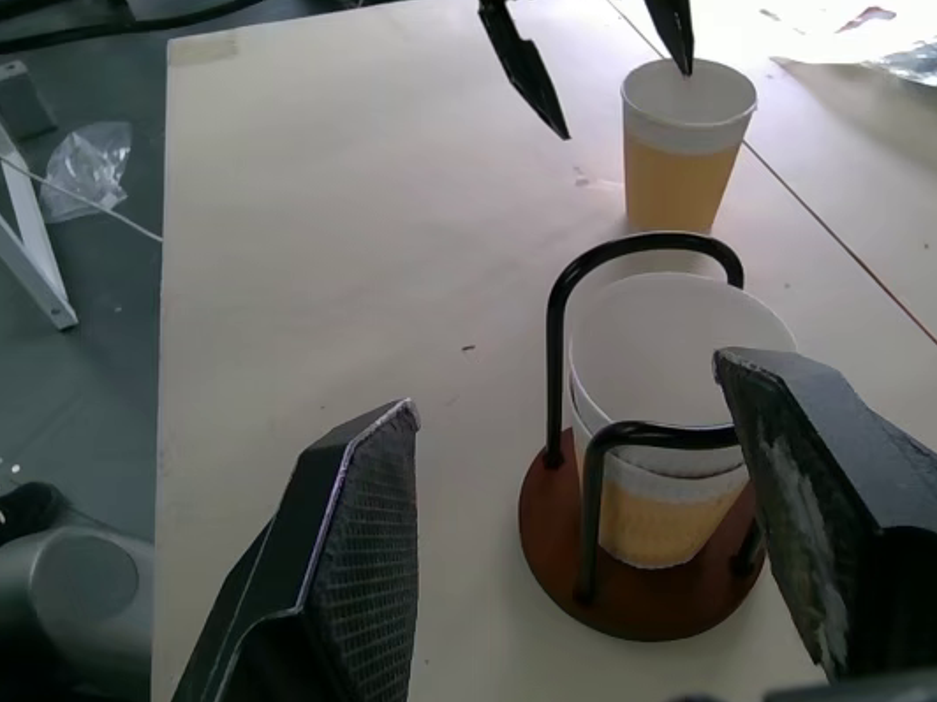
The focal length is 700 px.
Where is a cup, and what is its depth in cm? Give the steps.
Location: (686, 122)
Opposite edges: (624, 145), (738, 145)
Apparent size = 738 - 624 = 114 px
True size ≈ 6.2 cm
Depth = focal length × true size / apparent size = 700 × 6.2 / 114 = 38.1 cm
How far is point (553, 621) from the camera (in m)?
0.27
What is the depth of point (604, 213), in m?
0.46
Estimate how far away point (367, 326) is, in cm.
38.2
